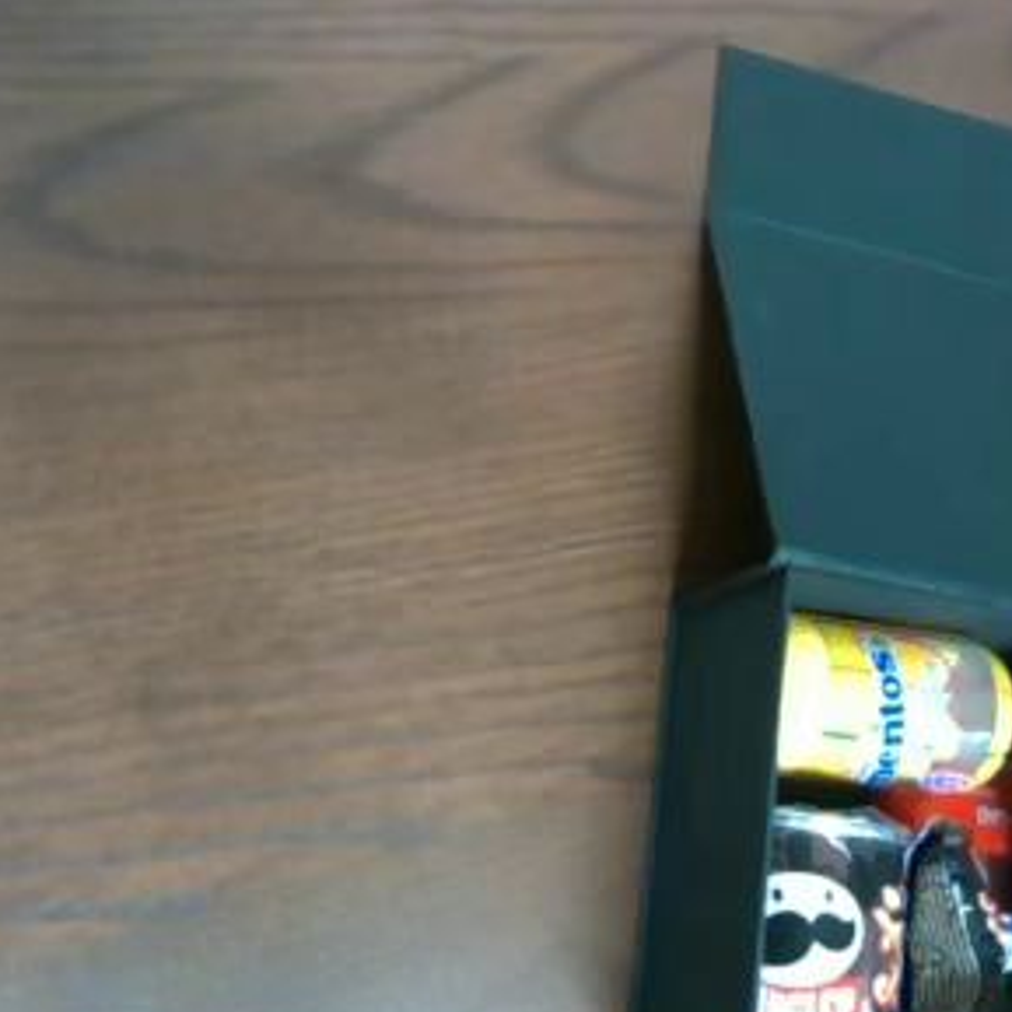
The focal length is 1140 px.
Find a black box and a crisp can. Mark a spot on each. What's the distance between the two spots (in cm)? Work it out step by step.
Black box: at (985, 498), depth: about 39.1 cm
Crisp can: at (894, 691), depth: about 36.6 cm
Difference across the image: about 7.7 cm
Depth difference = 39.1 - 36.6 = 2.5 cm
Straight-line distance = sqrt(difference across the image^2 + depth difference^2) = sqrt(7.7^2 + 2.5^2) = 8.1 cm
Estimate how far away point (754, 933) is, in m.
0.330
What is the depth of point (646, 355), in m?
0.440
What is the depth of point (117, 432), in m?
0.391
